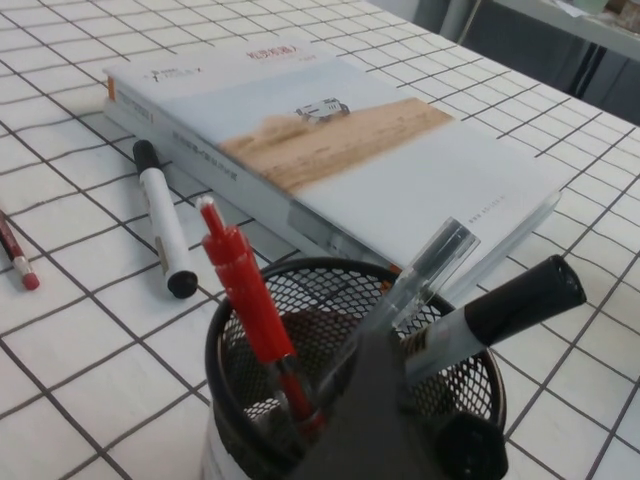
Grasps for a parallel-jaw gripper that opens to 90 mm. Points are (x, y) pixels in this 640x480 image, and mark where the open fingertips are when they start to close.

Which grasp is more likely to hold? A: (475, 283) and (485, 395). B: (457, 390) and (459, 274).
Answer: A

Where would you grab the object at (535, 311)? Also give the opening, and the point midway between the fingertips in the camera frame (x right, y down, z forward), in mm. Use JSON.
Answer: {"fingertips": [[476, 294], [486, 380]], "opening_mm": 36, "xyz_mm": [49, 25, 177]}

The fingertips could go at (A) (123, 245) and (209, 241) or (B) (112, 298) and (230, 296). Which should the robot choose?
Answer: A

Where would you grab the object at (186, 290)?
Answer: [[130, 236], [197, 233]]

